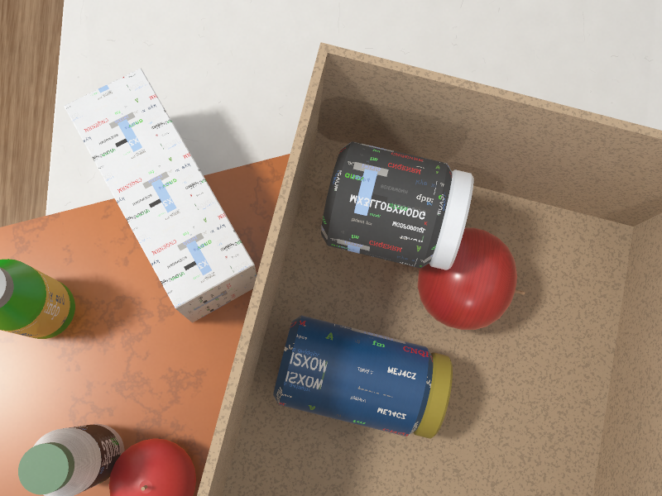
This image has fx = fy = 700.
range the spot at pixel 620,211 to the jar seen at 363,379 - 0.266 m
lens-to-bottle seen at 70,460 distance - 0.435 m
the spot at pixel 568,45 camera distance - 0.652 m
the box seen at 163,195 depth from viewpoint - 0.496 m
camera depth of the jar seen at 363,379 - 0.501 m
